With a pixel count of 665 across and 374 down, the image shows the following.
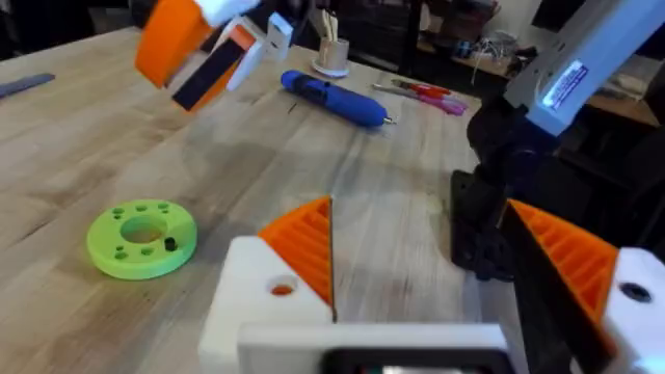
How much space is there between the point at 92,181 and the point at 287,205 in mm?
209

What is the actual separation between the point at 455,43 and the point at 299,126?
1.331 meters

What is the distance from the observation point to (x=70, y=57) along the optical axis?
631mm

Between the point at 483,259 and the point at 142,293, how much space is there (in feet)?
1.093

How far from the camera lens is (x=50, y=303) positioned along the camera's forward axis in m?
0.288

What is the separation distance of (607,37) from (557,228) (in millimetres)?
276

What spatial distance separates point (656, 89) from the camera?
152.5cm

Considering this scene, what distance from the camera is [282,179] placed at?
47.6 centimetres

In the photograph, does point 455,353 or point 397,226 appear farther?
point 397,226

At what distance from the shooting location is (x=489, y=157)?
1.295ft

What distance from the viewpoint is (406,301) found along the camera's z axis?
360mm

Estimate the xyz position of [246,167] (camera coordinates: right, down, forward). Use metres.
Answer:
(-0.105, -0.030, 0.481)

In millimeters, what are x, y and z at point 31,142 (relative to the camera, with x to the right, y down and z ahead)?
(-344, -56, 436)

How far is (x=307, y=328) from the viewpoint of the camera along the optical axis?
8.8cm

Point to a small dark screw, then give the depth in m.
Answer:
(167, 244), 0.328 m

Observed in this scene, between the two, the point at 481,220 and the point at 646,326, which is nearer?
the point at 646,326

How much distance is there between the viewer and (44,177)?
1.298 ft
